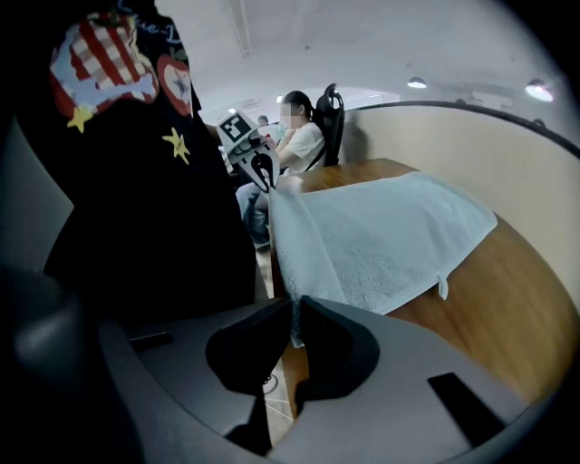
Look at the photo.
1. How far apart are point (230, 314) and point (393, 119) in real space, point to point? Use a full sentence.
Measured in 3D, the distance from point (230, 314) to point (393, 119) is 78.7cm.
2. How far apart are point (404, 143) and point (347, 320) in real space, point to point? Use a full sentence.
Measured in 3D, the distance from point (404, 143) to point (347, 320) is 69.2cm.
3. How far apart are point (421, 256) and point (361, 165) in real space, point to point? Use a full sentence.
Measured in 3D, the distance from point (421, 256) to point (361, 165) is 49.5cm.
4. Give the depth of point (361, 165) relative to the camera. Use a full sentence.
From the viewpoint of this photo, point (361, 165) is 52.0cm away.
